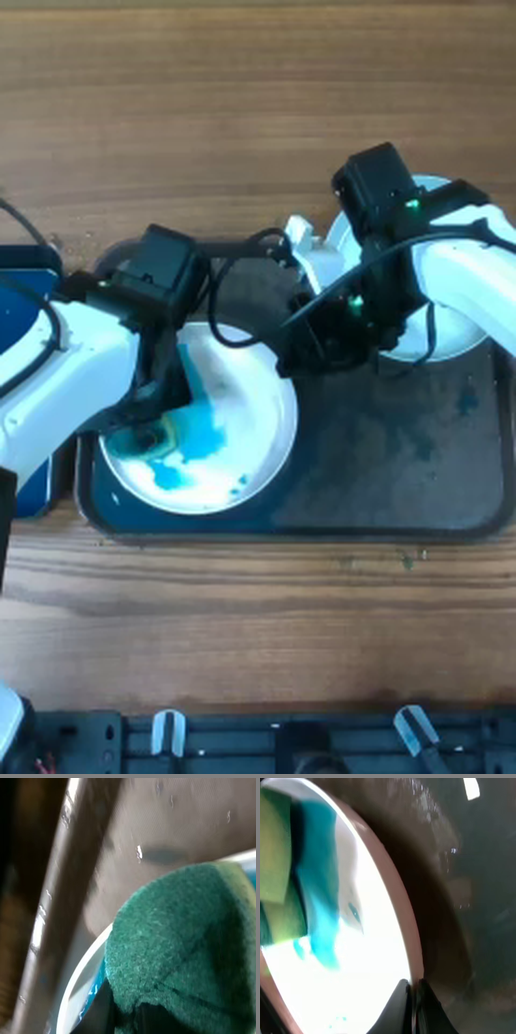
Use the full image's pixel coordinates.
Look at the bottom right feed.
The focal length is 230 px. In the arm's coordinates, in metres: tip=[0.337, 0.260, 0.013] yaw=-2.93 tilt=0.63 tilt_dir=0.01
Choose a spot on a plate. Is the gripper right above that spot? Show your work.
Plate: at (366, 964)
Where the gripper would land: (441, 964)
Error right in the image ≈ -0.049 m
Error up in the image ≈ -0.016 m
Image right, in the arm's axes = (cos(yaw), sin(yaw)) = (cos(-2.93), sin(-2.93)) = (-0.978, -0.210)
Image up, in the arm's axes = (-sin(yaw), cos(yaw)) = (0.210, -0.978)
Move = error right * image right + error up * image up = -0.049 * (-0.978, -0.210) + (-0.016) * (0.210, -0.978) = (0.045, 0.026) m
Goal = tip + move = (0.337, 0.260) + (0.045, 0.026) = (0.382, 0.286) m
Length of the move = sqrt(0.045^2 + 0.026^2) = 0.052 m
Lined up (within 0.02 m)? 0.052 >= 0.02, so no
